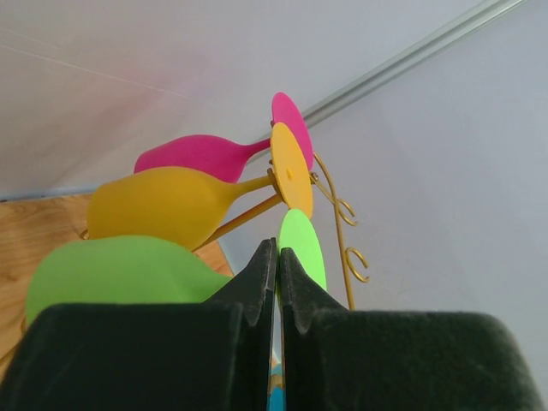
Q: Depth-wise, how much farther is the spot at pixel (355, 280) than the spot at pixel (86, 145)?
A. 13.4 in
B. 6.1 in
A: A
Q: Determine whether the spot at pixel (464, 173) or the spot at pixel (52, 157) is closer to the camera.
A. the spot at pixel (52, 157)
B. the spot at pixel (464, 173)
A: A
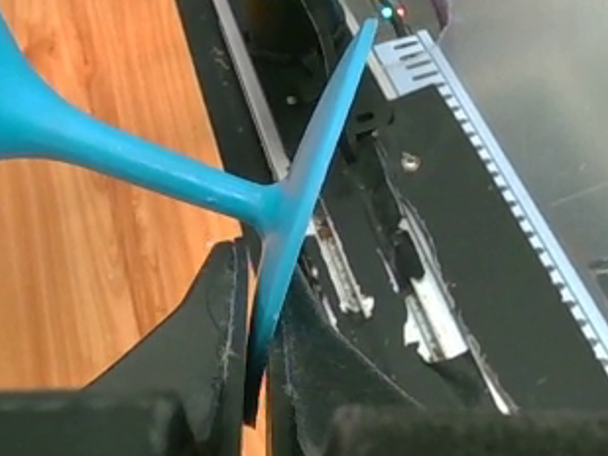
Q: Determine whether the spot at pixel (370, 431) or the spot at pixel (16, 305) is closer to the camera.
A. the spot at pixel (370, 431)
B. the spot at pixel (16, 305)
A: A
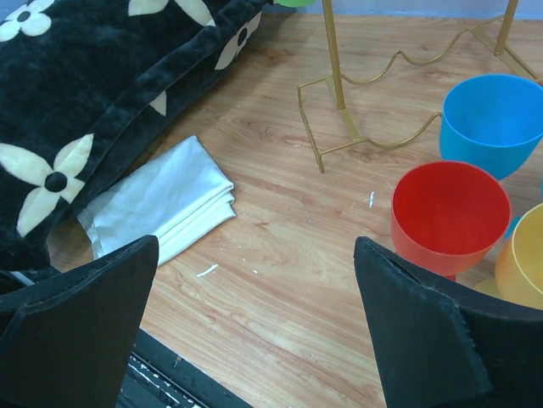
Q: Determine whether the spot at pixel (163, 98) or the spot at pixel (485, 355) is closer to the camera.
A. the spot at pixel (163, 98)
B. the spot at pixel (485, 355)
A: B
